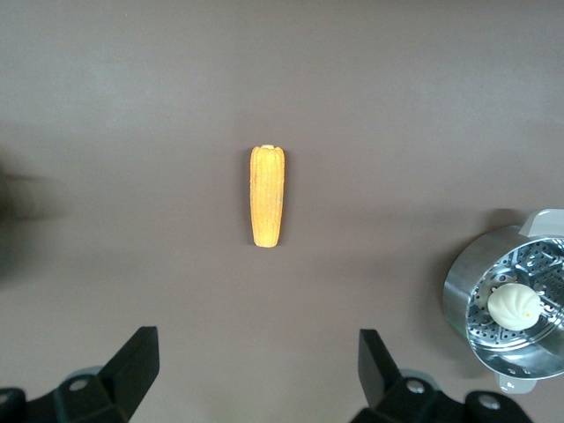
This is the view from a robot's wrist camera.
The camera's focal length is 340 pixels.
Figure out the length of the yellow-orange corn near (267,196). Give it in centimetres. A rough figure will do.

Probably 16 cm.

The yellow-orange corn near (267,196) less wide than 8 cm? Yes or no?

Yes

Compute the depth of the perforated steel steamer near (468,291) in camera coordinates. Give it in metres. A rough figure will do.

Somewhere near 0.52 m.

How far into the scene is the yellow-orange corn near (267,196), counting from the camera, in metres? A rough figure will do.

Around 0.50 m.

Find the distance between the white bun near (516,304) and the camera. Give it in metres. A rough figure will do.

About 0.55 m from the camera.

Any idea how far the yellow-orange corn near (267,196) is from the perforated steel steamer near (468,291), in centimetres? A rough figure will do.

I'd say 34 cm.

